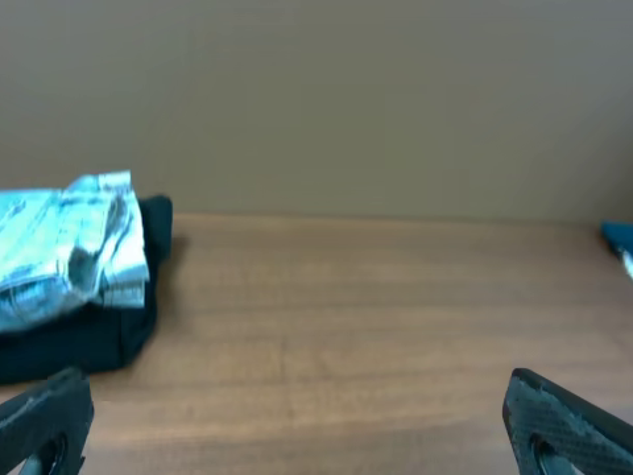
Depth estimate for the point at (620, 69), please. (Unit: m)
0.655
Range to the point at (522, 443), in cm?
9.0
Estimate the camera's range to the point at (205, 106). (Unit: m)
0.551
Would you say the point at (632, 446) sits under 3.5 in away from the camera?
yes
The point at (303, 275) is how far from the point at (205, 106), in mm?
255
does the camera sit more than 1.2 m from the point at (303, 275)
no
